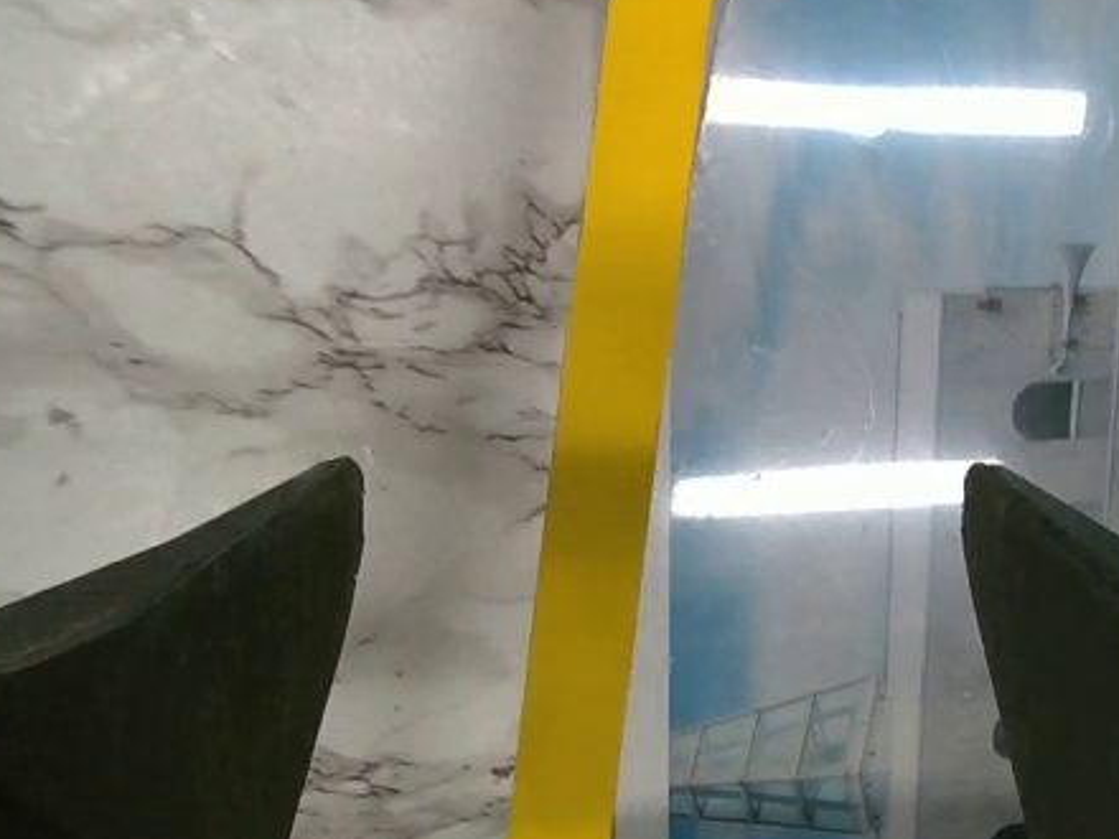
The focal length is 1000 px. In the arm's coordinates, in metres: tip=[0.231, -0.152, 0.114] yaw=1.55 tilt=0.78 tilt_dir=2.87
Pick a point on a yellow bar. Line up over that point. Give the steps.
Yellow bar: at (657, 44)
Going straight down, the gripper lands at: (627, 444)
Error right in the picture ≈ 0.006 m
Error up in the picture ≈ 0.069 m
Picture right, in the arm's axes = (cos(yaw), sin(yaw)) = (cos(1.55), sin(1.55)) = (0.021, 1.000)
Picture up, in the arm's axes = (-sin(yaw), cos(yaw)) = (-1.000, 0.021)
Move = error right · picture right + error up · picture up = 0.006 · (0.021, 1.000) + 0.069 · (-1.000, 0.021) = (-0.069, 0.007) m
Goal = tip + move = (0.231, -0.152) + (-0.069, 0.007) = (0.162, -0.145) m
Distance to move = √((-0.069)² + 0.007²) = 0.069 m
Lined up to begin with (within 0.02 m)? 0.069 ≥ 0.02, so no
